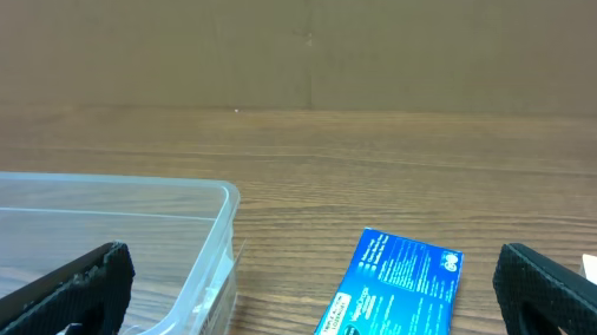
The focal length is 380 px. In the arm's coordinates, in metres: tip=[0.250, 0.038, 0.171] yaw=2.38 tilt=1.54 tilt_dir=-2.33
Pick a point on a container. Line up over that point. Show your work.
Container: pixel (19, 221)
Going straight down, the gripper lands: below the image
Offset right in the image ≈ -0.252 m
Offset up in the image ≈ 0.179 m
Image right, in the arm's axes = (cos(yaw), sin(yaw)) = (cos(2.38), sin(2.38)) = (-0.724, 0.690)
Image up, in the arm's axes = (-sin(yaw), cos(yaw)) = (-0.690, -0.724)
Move = offset right × image right + offset up × image up = -0.252 × (-0.724, 0.690) + 0.179 × (-0.690, -0.724) = (0.059, -0.303) m
Goal = tip + move = (0.250, 0.038) + (0.059, -0.303) = (0.309, -0.265) m
Distance to move = √(0.059² + (-0.303)²) = 0.309 m
Lined up before the move (within 0.02 m)? 0.309 ≥ 0.02, so no
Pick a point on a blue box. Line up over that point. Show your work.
Blue box: pixel (394, 297)
Going straight down, the gripper lands: below the image
Offset right in the image ≈ 0.054 m
Offset up in the image ≈ 0.116 m
Image right, in the arm's axes = (cos(yaw), sin(yaw)) = (cos(2.38), sin(2.38)) = (-0.724, 0.690)
Image up, in the arm's axes = (-sin(yaw), cos(yaw)) = (-0.690, -0.724)
Move = offset right × image right + offset up × image up = 0.054 × (-0.724, 0.690) + 0.116 × (-0.690, -0.724) = (-0.119, -0.047) m
Goal = tip + move = (0.250, 0.038) + (-0.119, -0.047) = (0.131, -0.009) m
Distance to move = √((-0.119)² + (-0.047)²) = 0.128 m
Lined up before the move (within 0.02 m)? 0.128 ≥ 0.02, so no
